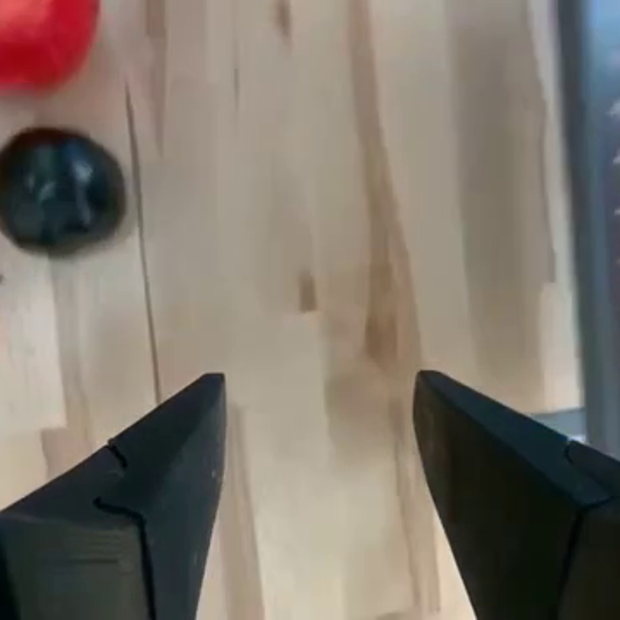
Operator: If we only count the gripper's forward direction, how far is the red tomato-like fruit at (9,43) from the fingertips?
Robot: 13.5 cm
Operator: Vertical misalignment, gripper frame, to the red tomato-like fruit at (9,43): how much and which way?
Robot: up: 7.6 cm
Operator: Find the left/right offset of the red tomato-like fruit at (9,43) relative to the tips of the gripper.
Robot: left: 11.2 cm
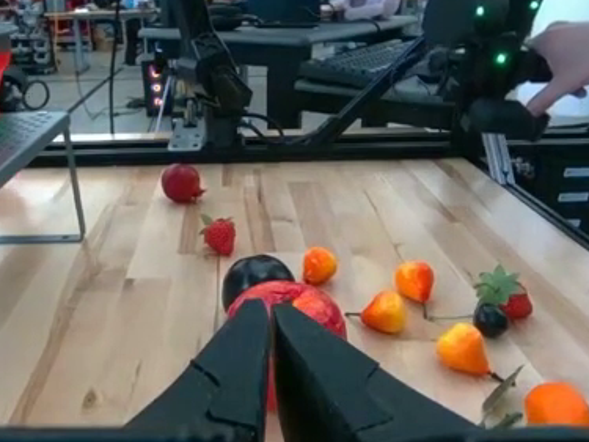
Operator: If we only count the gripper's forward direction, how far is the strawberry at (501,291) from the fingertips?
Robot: 29.2 cm
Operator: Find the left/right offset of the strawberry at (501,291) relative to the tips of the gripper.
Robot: right: 22.8 cm
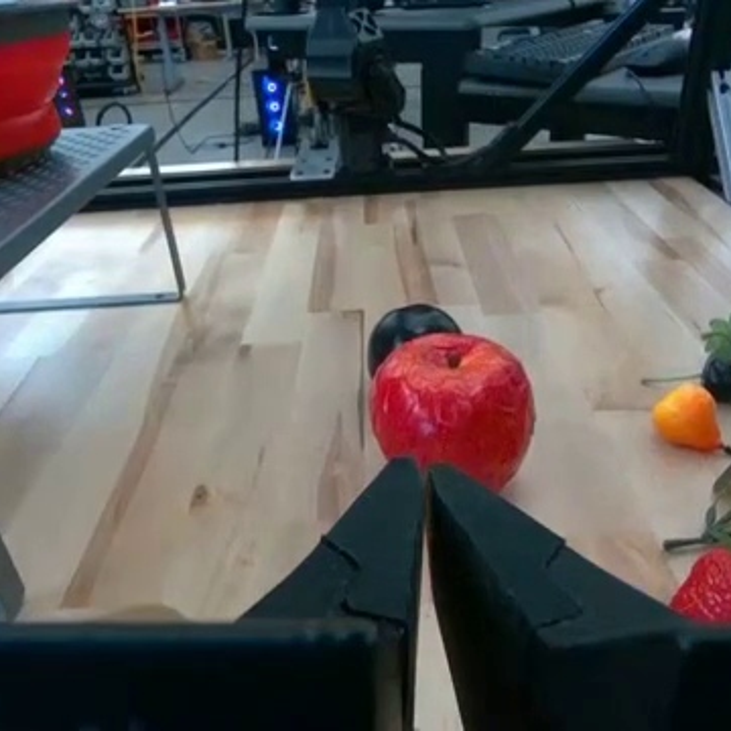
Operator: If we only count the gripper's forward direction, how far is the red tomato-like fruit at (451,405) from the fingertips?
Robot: 17.1 cm
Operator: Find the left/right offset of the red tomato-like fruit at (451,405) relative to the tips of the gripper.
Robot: right: 2.9 cm
